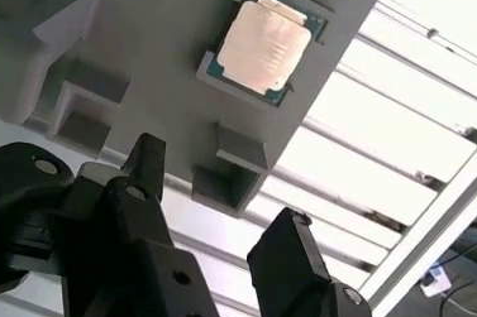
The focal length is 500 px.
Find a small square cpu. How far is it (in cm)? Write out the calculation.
Pixel: (277, 22)
Edges: (229, 26), (299, 61)
Apparent size = sqrt((299 - 229)^2 + (61 - 26)^2) = 78 px
True size: about 4.4 cm
Depth = focal length * true size / apparent size = 500 * 4.4 / 78 = 28.2 cm
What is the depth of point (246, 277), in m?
0.393
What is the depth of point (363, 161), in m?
0.337
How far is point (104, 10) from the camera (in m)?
0.287
